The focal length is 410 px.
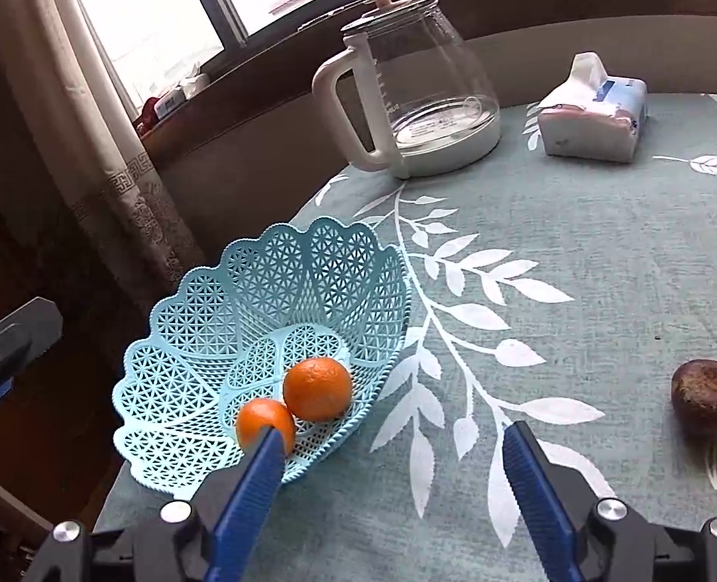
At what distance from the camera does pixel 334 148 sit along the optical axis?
743 millimetres

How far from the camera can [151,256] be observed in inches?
36.69

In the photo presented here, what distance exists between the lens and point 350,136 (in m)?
0.393

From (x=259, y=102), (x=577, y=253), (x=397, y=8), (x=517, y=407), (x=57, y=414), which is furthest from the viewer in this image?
(x=57, y=414)

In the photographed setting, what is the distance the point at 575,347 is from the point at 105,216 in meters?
1.139

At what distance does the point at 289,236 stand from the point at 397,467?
0.642ft

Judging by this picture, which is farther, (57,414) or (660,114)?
(57,414)

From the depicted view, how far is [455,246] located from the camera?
30.7 cm

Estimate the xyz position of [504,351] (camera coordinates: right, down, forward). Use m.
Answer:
(0.082, 0.034, 0.216)

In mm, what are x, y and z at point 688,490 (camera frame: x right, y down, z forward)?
(138, 82, 113)

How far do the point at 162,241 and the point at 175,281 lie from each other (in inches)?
4.27

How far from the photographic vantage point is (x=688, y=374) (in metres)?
0.133

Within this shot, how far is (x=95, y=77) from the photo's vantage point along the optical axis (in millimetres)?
724

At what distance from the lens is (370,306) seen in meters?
0.269

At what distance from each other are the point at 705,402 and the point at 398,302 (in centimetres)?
16.7

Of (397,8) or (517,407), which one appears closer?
(517,407)

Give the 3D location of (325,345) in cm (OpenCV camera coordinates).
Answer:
(-2.3, 3.8, 28.3)

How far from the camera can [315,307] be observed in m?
0.310

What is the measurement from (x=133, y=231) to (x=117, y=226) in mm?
113

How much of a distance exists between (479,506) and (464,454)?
0.029 meters

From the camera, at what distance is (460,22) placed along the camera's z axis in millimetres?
509

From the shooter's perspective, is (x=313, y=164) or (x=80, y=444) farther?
(x=80, y=444)

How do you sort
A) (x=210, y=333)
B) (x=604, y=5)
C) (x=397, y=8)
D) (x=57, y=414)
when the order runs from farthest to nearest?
1. (x=57, y=414)
2. (x=604, y=5)
3. (x=397, y=8)
4. (x=210, y=333)
